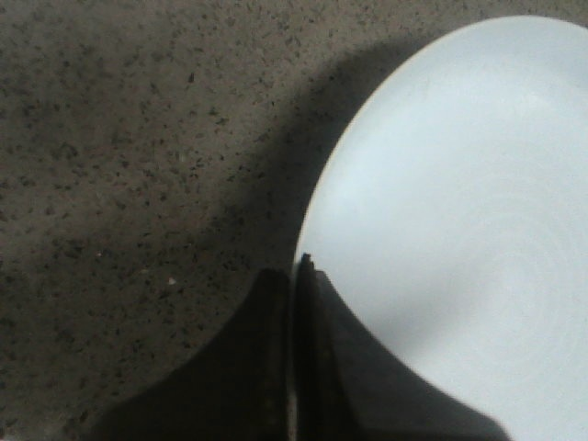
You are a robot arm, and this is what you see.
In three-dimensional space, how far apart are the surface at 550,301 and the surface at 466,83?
roughly 9.8 cm
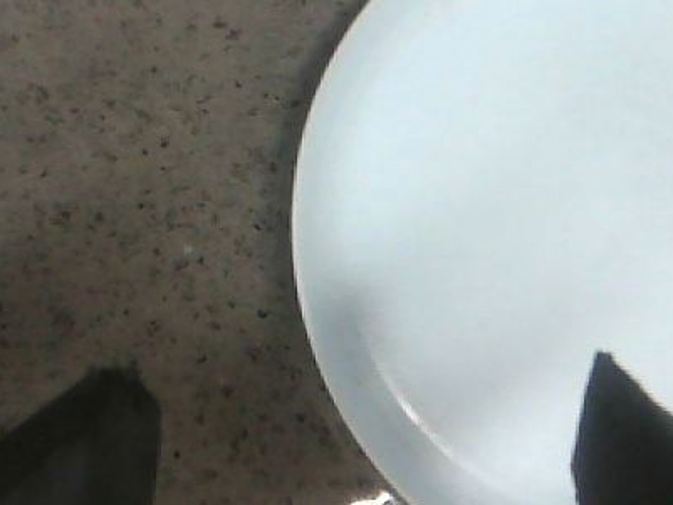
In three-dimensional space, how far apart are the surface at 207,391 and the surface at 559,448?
roughly 9.2 cm
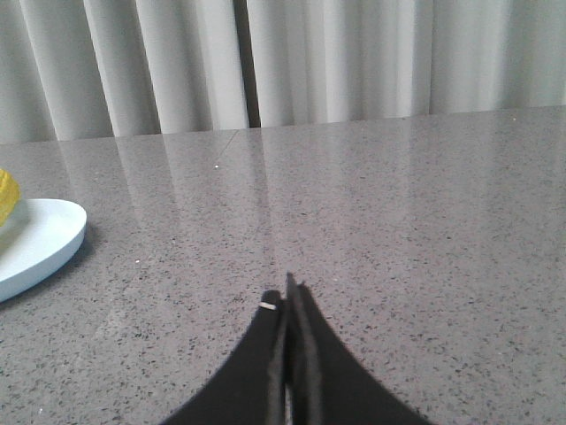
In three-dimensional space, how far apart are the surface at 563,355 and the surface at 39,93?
roughly 82.6 cm
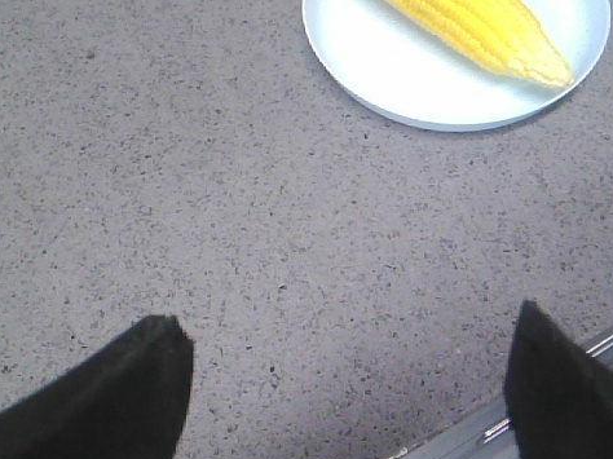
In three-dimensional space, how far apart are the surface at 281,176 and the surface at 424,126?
roughly 8.4 cm
